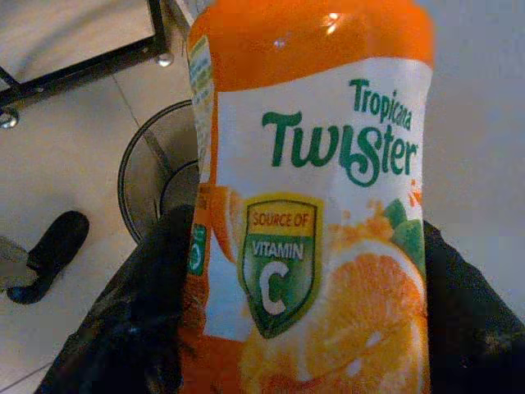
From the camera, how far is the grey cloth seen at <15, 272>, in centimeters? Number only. 57.3
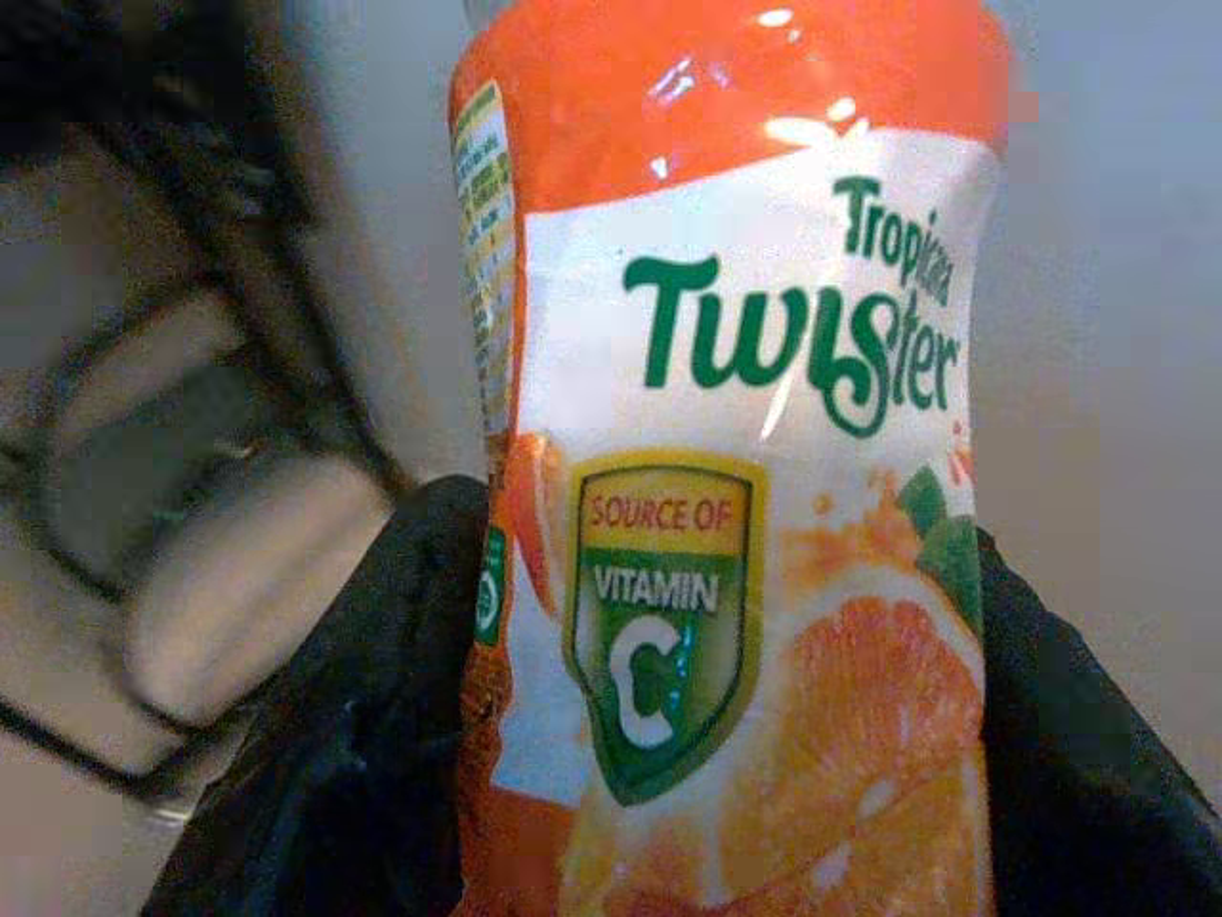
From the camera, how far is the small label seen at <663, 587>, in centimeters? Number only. 6.0
